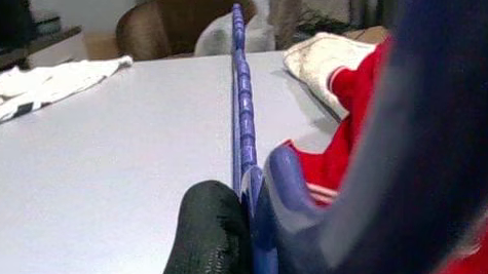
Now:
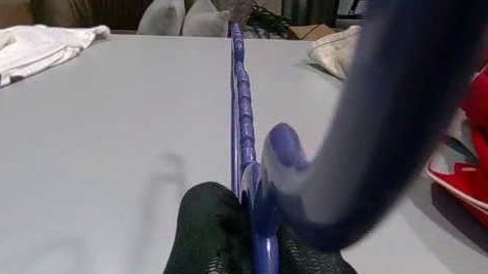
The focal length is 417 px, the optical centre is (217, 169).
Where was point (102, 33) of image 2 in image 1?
[125, 62]
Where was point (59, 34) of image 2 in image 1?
[90, 66]
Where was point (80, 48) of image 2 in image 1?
[103, 76]
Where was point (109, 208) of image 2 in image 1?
[52, 185]
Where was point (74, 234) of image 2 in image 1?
[22, 200]
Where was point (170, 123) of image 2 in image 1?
[130, 128]
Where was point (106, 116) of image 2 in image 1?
[89, 126]
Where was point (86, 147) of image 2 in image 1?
[62, 148]
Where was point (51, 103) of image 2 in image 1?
[59, 119]
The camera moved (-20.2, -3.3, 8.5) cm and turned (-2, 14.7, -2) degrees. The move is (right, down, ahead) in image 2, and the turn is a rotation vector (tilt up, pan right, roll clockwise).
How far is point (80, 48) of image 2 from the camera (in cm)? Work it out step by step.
Match in image 1: (103, 76)
Lens distortion: small
Corrected for the turn = (103, 76) rotated by (2, -14.7, 2) degrees = (-21, 43)
Parallax in x = -21 - 80 = -101 px
Pixels from centre = -21 - 217 = -238 px
Depth = (focal length × move right - pixels from centre × move ahead) / parallax = (417 × (-20.2) - (-238) × 8.5) / (-101) = (-8423.4 - (-2023)) / (-101) = -6400.4 / (-101) = 63.4 cm
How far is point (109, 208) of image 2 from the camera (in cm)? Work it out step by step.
Match in image 1: (52, 185)
Lens distortion: small
Corrected for the turn = (52, 185) rotated by (2, -14.7, 2) degrees = (-89, 163)
Parallax in x = -89 - 109 = -198 px
Pixels from centre = -89 - 217 = -306 px
Depth = (focal length × move right - pixels from centre × move ahead) / parallax = (417 × (-20.2) - (-306) × 8.5) / (-198) = (-8423.4 - (-2601)) / (-198) = -5822.4 / (-198) = 29.4 cm
